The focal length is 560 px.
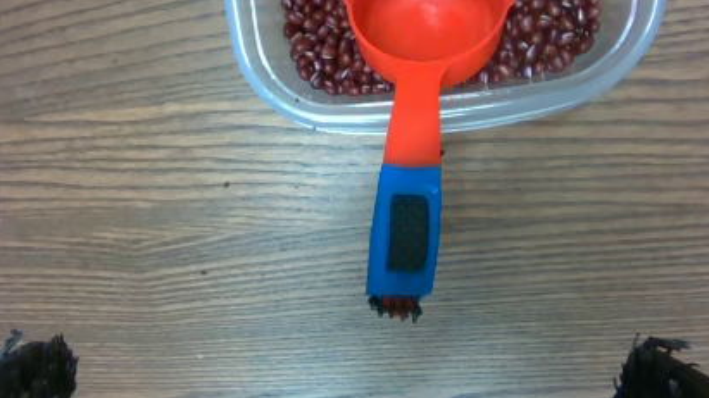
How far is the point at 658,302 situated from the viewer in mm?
281

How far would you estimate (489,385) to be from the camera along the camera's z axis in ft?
0.987

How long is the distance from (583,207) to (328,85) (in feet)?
0.459

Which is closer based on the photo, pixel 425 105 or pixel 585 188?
pixel 425 105

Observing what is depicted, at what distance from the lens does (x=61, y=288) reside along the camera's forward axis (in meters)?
0.325

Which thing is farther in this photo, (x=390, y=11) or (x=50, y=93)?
(x=50, y=93)

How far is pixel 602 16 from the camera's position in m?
0.223

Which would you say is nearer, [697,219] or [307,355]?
[697,219]

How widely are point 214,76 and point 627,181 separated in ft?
0.705

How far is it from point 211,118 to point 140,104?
4.1cm

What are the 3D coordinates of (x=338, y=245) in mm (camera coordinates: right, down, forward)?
(-8, 24, 298)

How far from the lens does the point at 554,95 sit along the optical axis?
20.5 centimetres

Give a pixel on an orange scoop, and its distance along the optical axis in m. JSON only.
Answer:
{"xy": [411, 119], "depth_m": 0.202}

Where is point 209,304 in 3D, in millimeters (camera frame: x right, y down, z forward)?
(-81, 58, 314)

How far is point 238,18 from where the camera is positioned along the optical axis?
0.695ft

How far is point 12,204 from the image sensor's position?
320 millimetres

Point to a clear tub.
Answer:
[249, 50]

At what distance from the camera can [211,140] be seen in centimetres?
29.8

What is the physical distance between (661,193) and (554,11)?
0.109m
